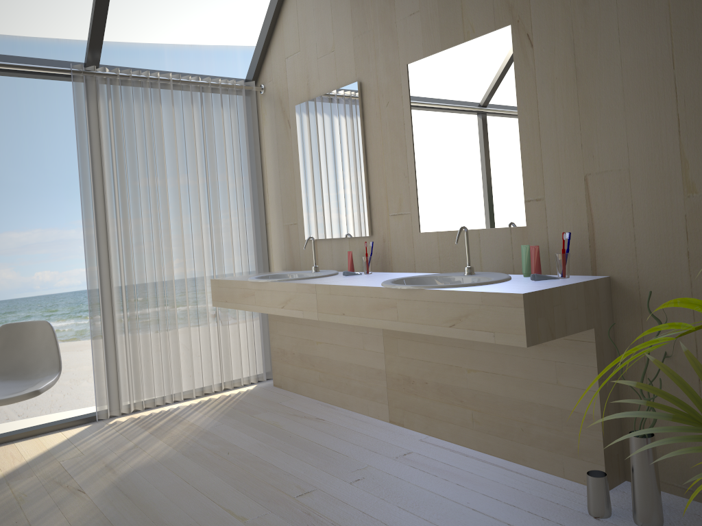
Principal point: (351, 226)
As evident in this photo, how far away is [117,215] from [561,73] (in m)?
2.61

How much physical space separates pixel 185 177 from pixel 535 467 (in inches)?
104

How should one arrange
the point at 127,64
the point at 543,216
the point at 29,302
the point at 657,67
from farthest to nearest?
1. the point at 127,64
2. the point at 29,302
3. the point at 543,216
4. the point at 657,67

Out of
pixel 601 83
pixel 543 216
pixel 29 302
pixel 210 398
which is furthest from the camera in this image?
pixel 29 302

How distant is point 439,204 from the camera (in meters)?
2.98

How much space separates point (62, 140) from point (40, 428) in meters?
10.8

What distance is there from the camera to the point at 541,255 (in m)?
2.53

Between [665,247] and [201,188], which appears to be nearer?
[665,247]

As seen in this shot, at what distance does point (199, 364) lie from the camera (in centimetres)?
388

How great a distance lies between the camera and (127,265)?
3679 millimetres

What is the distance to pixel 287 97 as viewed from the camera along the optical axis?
403 centimetres

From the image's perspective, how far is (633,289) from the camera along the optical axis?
7.30 feet

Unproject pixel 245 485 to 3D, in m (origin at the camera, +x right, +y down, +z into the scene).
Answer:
(-0.44, 1.07, 2.51)

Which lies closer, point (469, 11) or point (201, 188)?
point (469, 11)

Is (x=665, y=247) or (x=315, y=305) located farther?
(x=315, y=305)

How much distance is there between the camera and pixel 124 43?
13.4 meters

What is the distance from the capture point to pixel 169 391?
3.76m

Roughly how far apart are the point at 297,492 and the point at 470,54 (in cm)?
202

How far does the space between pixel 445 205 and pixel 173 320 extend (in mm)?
1919

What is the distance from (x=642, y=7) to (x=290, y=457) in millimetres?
2340

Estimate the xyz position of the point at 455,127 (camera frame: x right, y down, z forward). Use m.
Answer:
(0.49, -0.47, 2.87)

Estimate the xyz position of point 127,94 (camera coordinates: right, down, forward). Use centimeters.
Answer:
(-136, -81, 371)

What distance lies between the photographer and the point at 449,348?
2.79 metres
